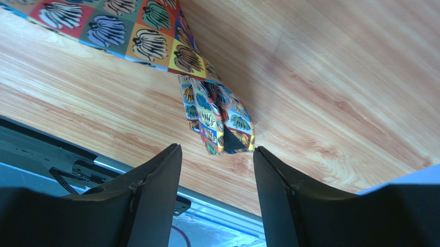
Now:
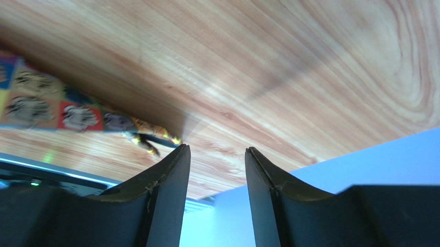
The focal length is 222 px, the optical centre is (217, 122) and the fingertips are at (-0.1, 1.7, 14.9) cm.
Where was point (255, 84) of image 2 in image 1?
[378, 66]
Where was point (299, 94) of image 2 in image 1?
[425, 73]
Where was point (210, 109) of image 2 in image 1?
[325, 99]
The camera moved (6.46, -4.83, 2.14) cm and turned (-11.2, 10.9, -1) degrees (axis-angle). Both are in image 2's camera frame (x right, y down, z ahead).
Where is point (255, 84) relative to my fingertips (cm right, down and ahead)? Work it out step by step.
Same point in image 1: (378, 66)
Lens distortion: small
Without the rotation = (378, 66) rotated by (11.2, -10.9, 1) degrees = (330, 29)
Shift in x = 330 - 255 = 75 px
Pixels from centre = 330 - 217 = 113 px
Depth = (focal length * move right - pixels from centre * move ahead) / shift = (222 * 6.46 - 113 * 2.14) / 75 = (1434.12 - 241.82) / 75 = 1192.3 / 75 = 15.9 cm
Right of the camera = (x - centre x) * depth / focal length = (255 - 217) * 15.9 / 222 = 2.7 cm
Down from the camera = (y - centre y) * depth / focal length = (84 - 122) * 15.9 / 222 = -2.7 cm
Offset = (right, down, depth) - fingertips = (2.7, -2.7, 15.9) - (-0.1, 1.7, 14.9) = (2.8, -4.4, 1.0) cm
Between the fingers? no
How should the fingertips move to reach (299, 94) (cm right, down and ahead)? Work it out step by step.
Same point in image 1: (425, 73)
Lens distortion: small
Without the rotation = (425, 73) rotated by (11.2, -10.9, 1) degrees = (367, 39)
Shift in x = 367 - 299 = 68 px
Pixels from centre = 367 - 217 = 150 px
Depth = (focal length * move right - pixels from centre * move ahead) / shift = (222 * 6.46 - 150 * 2.14) / 68 = (1434.12 - 321) / 68 = 1113.12 / 68 = 16.4 cm
Right of the camera = (x - centre x) * depth / focal length = (299 - 217) * 16.4 / 222 = 6.1 cm
Down from the camera = (y - centre y) * depth / focal length = (94 - 122) * 16.4 / 222 = -2.1 cm
Offset = (right, down, depth) - fingertips = (6.1, -2.1, 16.4) - (-0.1, 1.7, 14.9) = (6.2, -3.8, 1.5) cm
Between the fingers? no
